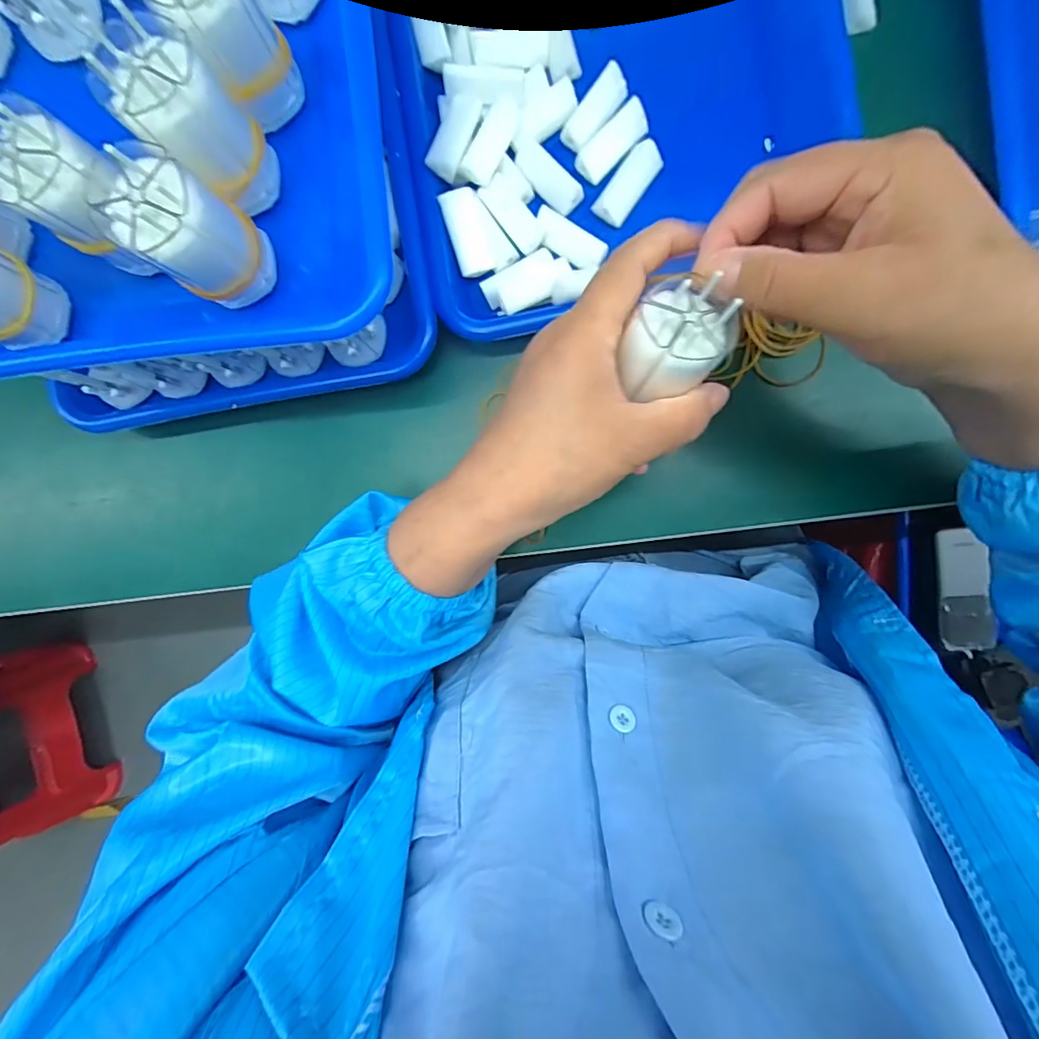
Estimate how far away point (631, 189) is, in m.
0.29
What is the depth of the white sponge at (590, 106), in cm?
29.3
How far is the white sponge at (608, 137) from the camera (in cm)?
29.5
